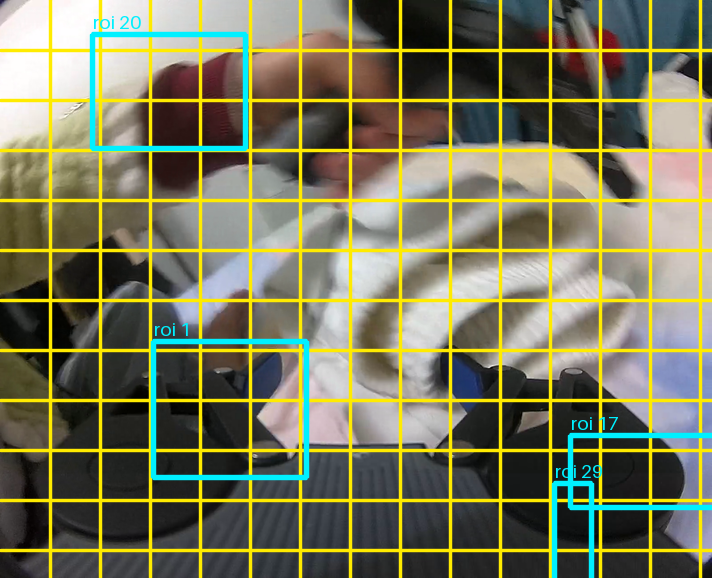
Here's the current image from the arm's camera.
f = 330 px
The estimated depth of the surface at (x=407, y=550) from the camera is 3.4 cm.
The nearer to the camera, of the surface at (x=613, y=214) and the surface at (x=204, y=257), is the surface at (x=613, y=214).
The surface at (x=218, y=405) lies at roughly 6.9 cm from the camera.
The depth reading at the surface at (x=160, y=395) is 6.6 cm.
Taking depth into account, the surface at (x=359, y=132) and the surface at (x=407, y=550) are 16.4 cm apart.
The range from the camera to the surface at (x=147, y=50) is 113.7 cm.
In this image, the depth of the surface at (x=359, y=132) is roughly 15.5 cm.
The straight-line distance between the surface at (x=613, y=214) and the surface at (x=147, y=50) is 199.1 cm.
